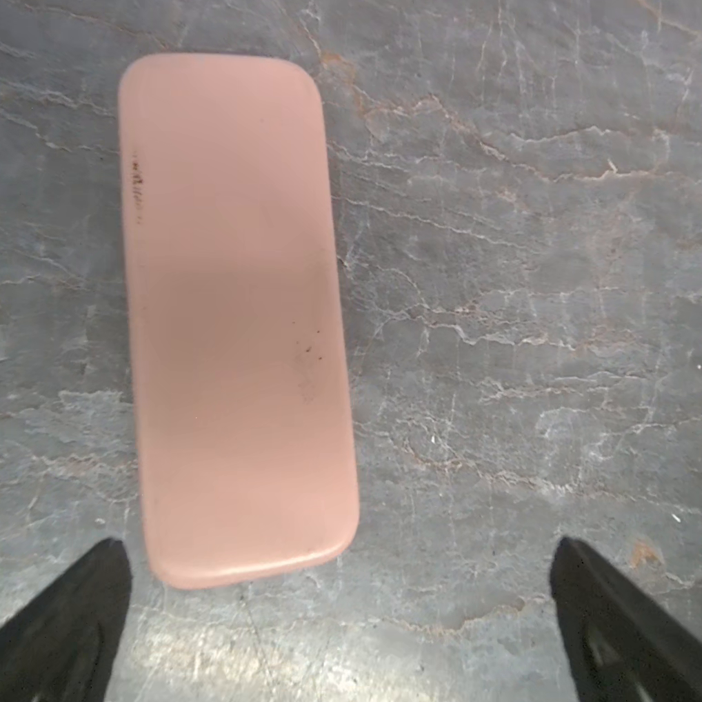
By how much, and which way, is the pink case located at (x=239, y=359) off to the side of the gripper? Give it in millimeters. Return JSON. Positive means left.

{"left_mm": 34}

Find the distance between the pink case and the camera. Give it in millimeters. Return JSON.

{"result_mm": 151}

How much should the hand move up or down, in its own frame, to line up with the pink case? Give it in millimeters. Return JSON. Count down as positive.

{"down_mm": -2}

